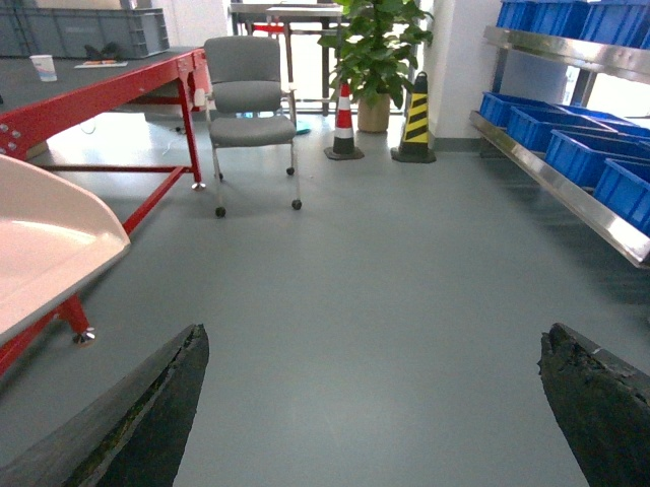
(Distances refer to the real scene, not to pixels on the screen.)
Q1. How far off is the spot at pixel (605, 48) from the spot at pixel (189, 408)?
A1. Between the spot at pixel (189, 408) and the spot at pixel (605, 48), the distance is 2.09 m.

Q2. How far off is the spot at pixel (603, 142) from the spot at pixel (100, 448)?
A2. Between the spot at pixel (100, 448) and the spot at pixel (603, 142), the distance is 2.51 m.

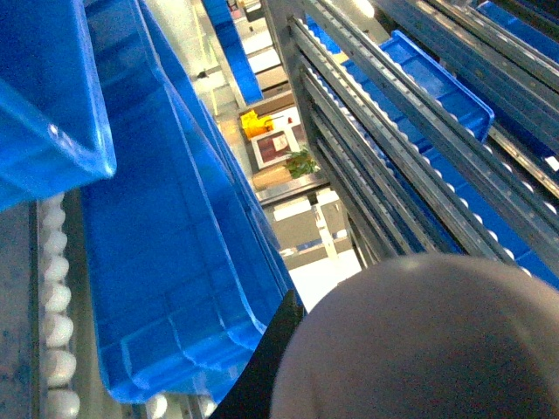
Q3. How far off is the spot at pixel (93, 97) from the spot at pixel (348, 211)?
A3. Between the spot at pixel (348, 211) and the spot at pixel (93, 97), the distance is 1.10 m.

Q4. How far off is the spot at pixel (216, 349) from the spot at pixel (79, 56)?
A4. Between the spot at pixel (79, 56) and the spot at pixel (216, 349), the distance is 0.28 m.

